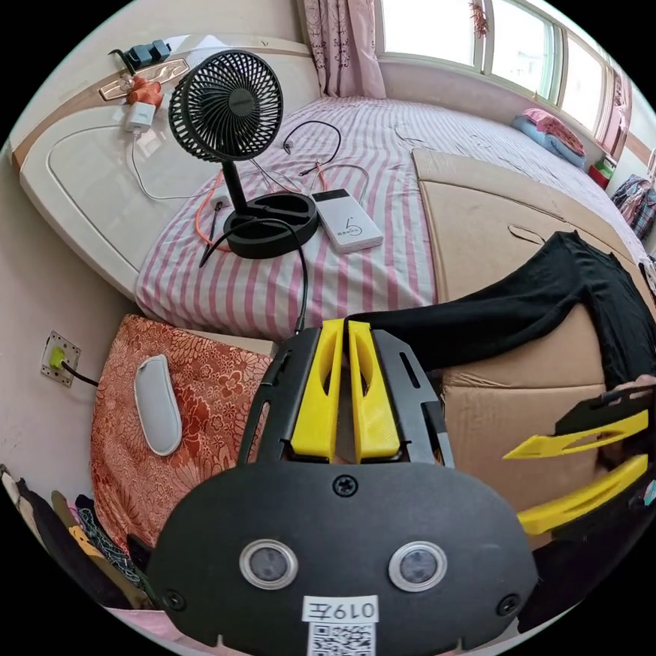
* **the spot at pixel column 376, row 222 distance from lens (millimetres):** 438
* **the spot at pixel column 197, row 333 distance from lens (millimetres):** 413
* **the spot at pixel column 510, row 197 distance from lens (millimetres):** 444
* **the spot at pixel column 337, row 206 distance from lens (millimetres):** 439
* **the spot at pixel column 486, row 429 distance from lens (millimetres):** 227
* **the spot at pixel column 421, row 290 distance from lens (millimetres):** 350
